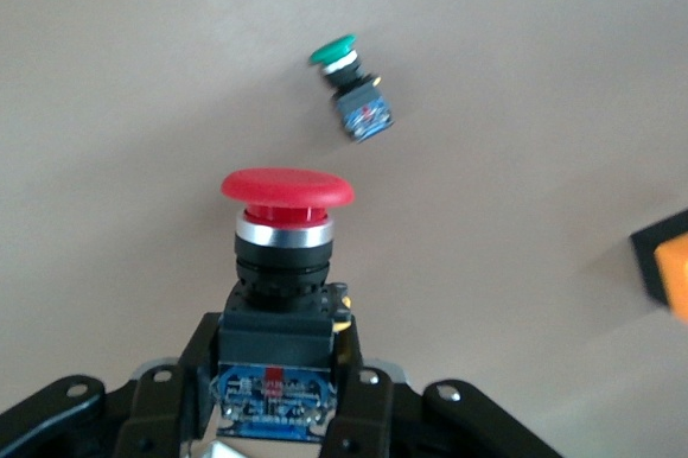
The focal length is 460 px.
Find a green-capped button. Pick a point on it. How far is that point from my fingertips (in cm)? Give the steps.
Where the fingertips would meet: at (281, 342), depth ≈ 16.4 cm
Green-capped button: at (333, 51), depth ≈ 34.6 cm
Ahead = object depth − fingertip depth = 34.6 − 16.4 = 18.2 cm
Right of the fingertips ≈ 2.8 cm
Down from the fingertips ≈ -15.3 cm
Distance = √(ahead² + right² + down²) = √(18.2² + 2.8² + (-15.3)²) = 23.9 cm
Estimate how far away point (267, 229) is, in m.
0.130
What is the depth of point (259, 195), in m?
0.132
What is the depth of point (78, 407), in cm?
10.4
